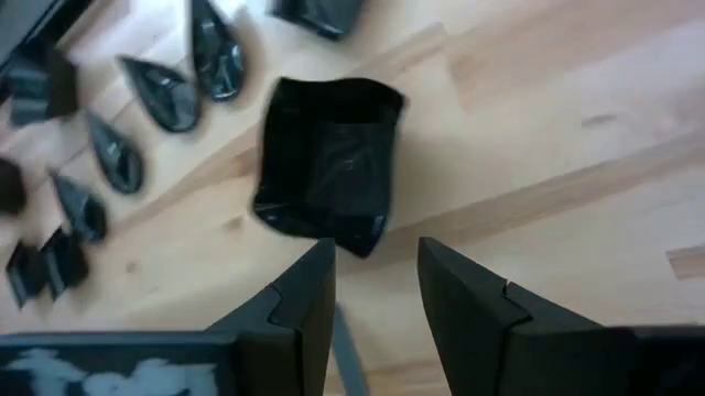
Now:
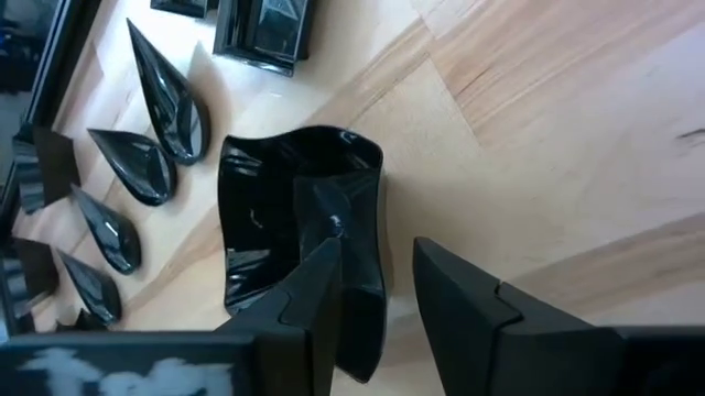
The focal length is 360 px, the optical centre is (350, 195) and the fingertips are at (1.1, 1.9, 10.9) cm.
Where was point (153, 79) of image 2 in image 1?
[200, 23]
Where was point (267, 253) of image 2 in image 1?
[287, 181]
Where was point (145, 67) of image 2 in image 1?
[197, 11]
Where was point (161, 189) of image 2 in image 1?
[184, 119]
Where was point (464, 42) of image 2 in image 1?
[470, 43]
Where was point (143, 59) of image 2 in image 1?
[196, 5]
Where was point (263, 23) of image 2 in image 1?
[315, 0]
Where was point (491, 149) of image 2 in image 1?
[473, 118]
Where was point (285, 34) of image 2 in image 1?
[333, 11]
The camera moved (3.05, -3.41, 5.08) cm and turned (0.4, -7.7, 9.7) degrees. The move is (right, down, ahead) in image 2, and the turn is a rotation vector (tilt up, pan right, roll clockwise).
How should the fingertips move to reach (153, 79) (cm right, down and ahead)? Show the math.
Same point in image 1: (200, 23)
Lens distortion: small
With the camera's turn undone = (200, 23) rotated by (-0.4, 7.7, -9.7) degrees = (230, 57)
Shift in x = 230 - 153 = 77 px
Pixels from centre = 230 - 350 = -120 px
Depth = (focal length * move right - pixels from centre * move ahead) / shift = (360 * 3.05 - (-120) * 5.08) / 77 = (1098 - (-609.6)) / 77 = 1707.6 / 77 = 22.2 cm
Right of the camera ~ -12.3 cm
Down from the camera ~ -7.2 cm
From the fingertips = (right, down, depth) - fingertips = (-12.3, -7.2, 22.2) - (1.1, 1.9, 10.9) = (-13.4, -9.1, 11.3) cm
Between the fingers? no
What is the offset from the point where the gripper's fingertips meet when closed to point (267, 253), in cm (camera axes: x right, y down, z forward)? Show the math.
Same point in image 1: (287, 181)
Lens distortion: small
With the camera's turn undone = (287, 181) rotated by (-0.4, 7.7, -9.7) degrees = (335, 190)
Shift in x = 335 - 267 = 68 px
Pixels from centre = 335 - 350 = -15 px
Depth = (focal length * move right - pixels from centre * move ahead) / shift = (360 * 3.05 - (-15) * 5.08) / 68 = (1098 - (-76.2)) / 68 = 1174.2 / 68 = 17.3 cm
Right of the camera = (x - centre x) * depth / focal length = (267 - 350) * 17.3 / 360 = -4.0 cm
Down from the camera = (y - centre y) * depth / focal length = (253 - 195) * 17.3 / 360 = 2.8 cm
From the fingertips = (right, down, depth) - fingertips = (-4.0, 2.8, 17.3) - (1.1, 1.9, 10.9) = (-5.1, 0.9, 6.4) cm
Between the fingers? no
